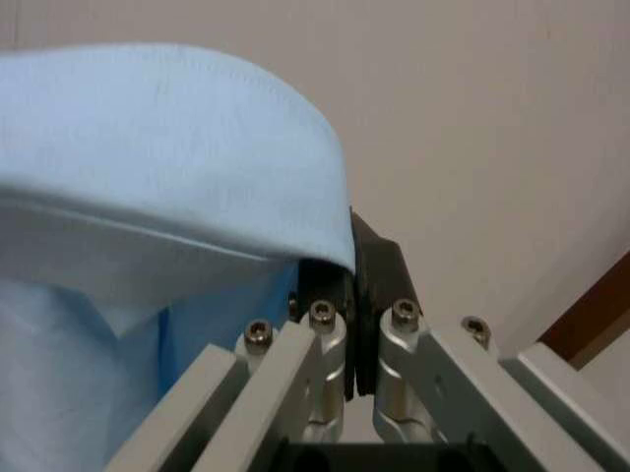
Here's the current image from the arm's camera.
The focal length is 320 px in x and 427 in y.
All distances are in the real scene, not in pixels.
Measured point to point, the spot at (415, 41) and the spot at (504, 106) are 0.119 m apart.
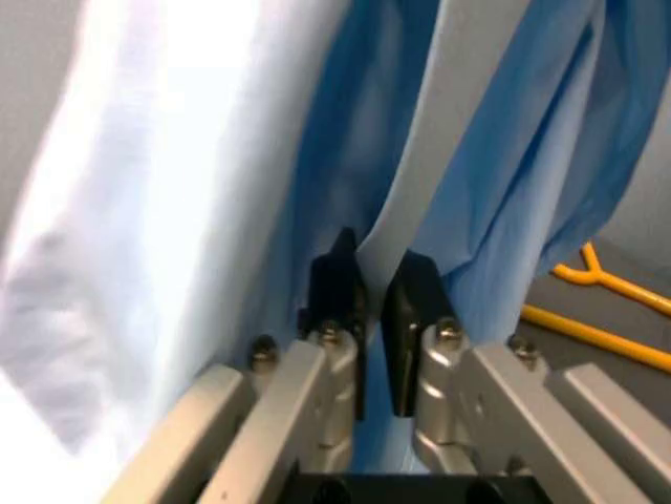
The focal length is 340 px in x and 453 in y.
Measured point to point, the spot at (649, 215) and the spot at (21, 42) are 0.743 m apart.
